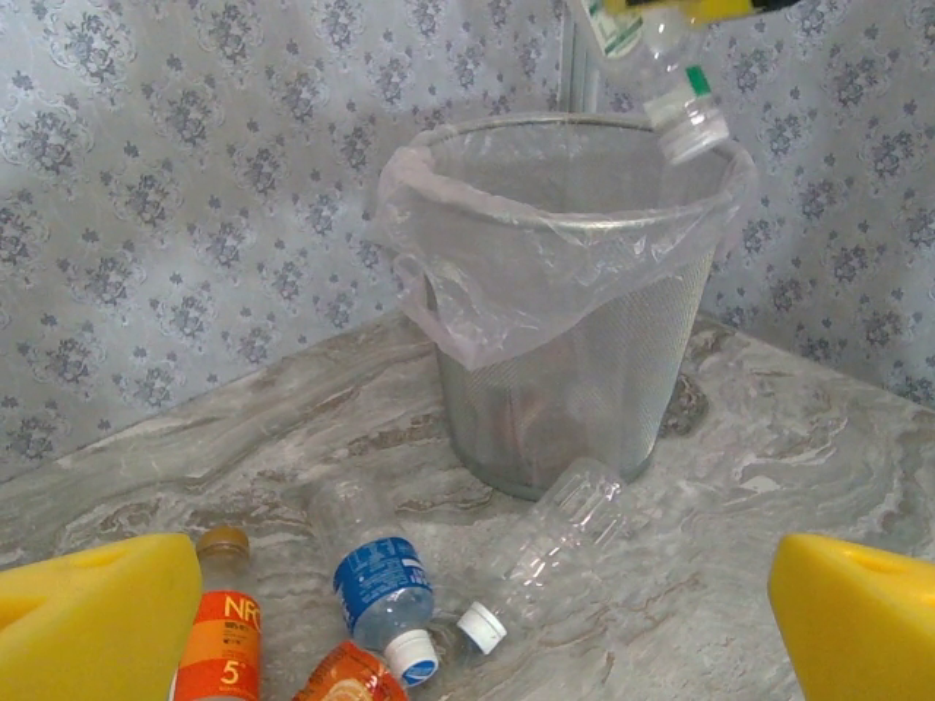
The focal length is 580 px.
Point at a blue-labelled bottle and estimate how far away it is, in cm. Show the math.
Position in the image: (382, 583)
Opposite edges: (337, 593), (421, 564)
Size in the image = √((421 − 337)² + (593 − 564)²) = 89 px
Actual size ≈ 6.1 cm
Distance from the camera = focal length × actual size / size in the image = 580 × 6.1 / 89 = 39.8 cm
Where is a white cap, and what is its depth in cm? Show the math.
Position in the image: (482, 627)
Opposite edges: (466, 611), (497, 642)
Size in the image = √((497 − 466)² + (642 − 611)²) = 44 px
Actual size ≈ 2.9 cm
Distance from the camera = focal length × actual size / size in the image = 580 × 2.9 / 44 = 38.2 cm
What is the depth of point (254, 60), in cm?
55.2
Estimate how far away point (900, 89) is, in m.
0.58
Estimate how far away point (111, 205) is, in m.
0.52
